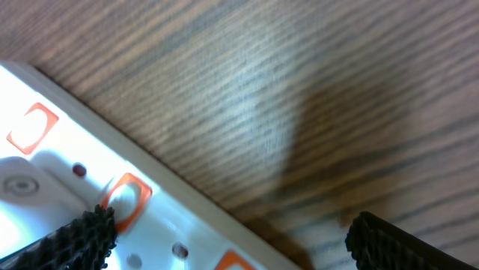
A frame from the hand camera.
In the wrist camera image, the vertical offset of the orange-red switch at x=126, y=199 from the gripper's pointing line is 0.4 centimeters up.
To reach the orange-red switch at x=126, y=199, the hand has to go left.
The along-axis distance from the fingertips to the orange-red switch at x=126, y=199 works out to 0.9 centimeters.
